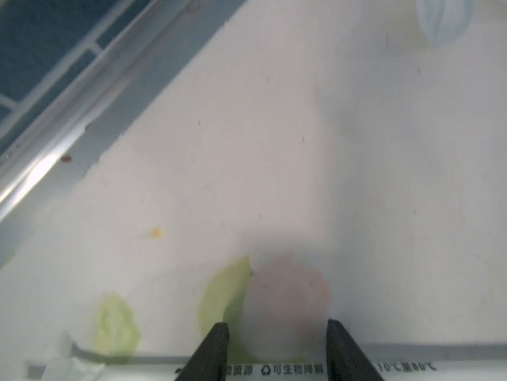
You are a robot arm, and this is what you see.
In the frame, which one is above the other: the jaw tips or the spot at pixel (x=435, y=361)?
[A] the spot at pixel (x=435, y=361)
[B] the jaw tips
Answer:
B
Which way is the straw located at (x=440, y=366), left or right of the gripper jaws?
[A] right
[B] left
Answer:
A
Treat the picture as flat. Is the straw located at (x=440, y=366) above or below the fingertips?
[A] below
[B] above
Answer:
A
